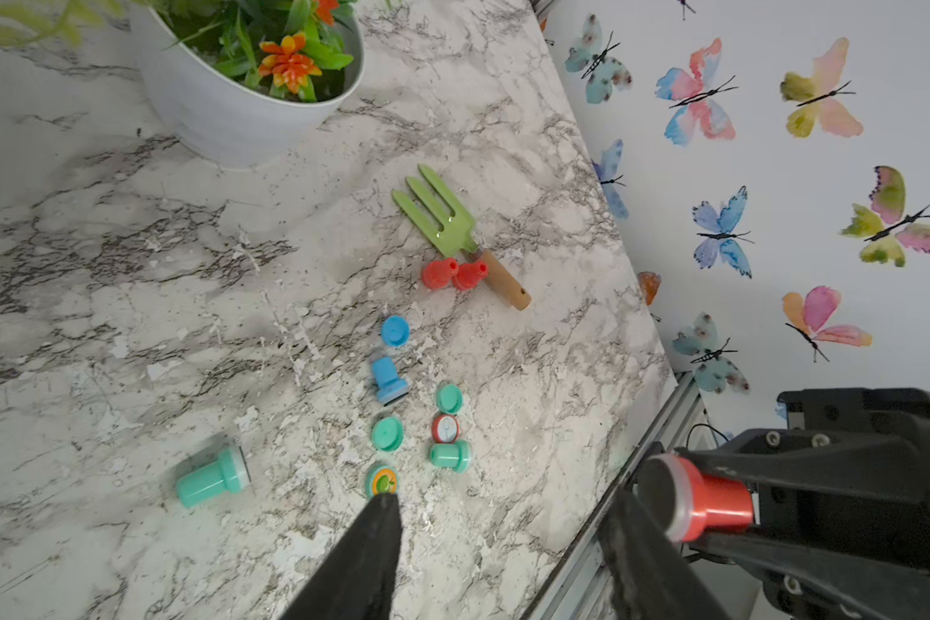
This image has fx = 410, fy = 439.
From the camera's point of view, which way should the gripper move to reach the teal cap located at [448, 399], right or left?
Left.

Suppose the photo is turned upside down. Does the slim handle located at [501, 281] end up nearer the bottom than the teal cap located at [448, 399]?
Yes.

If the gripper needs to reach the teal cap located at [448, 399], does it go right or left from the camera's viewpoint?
Left.

